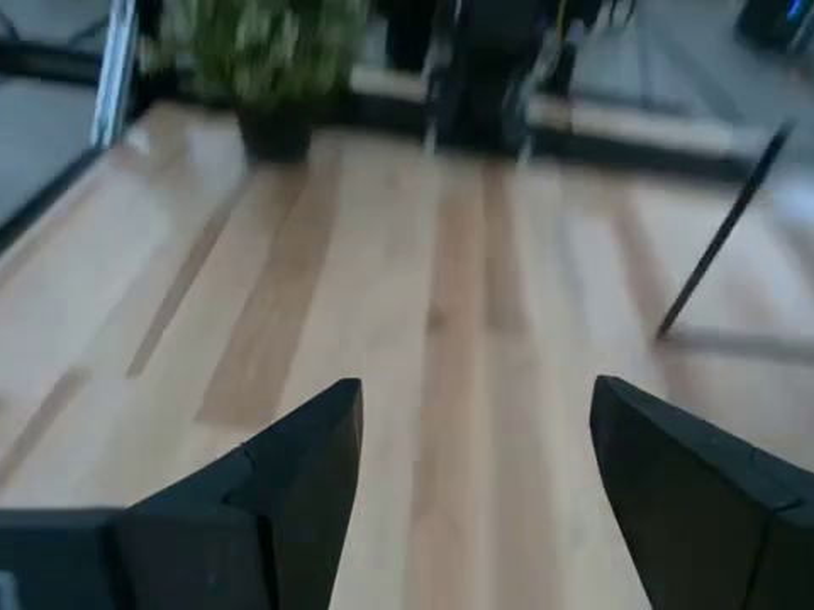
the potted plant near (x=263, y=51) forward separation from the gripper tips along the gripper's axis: 0.371 m.
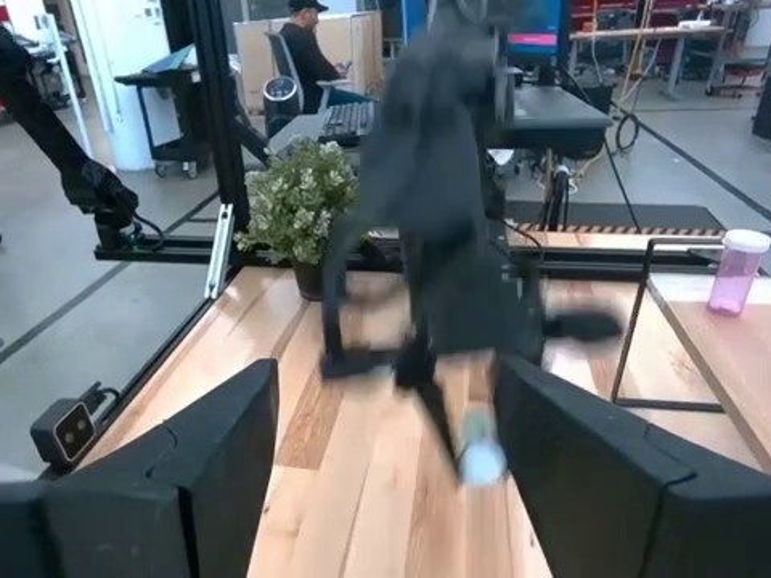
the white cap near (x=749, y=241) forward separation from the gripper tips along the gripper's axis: 0.263 m.
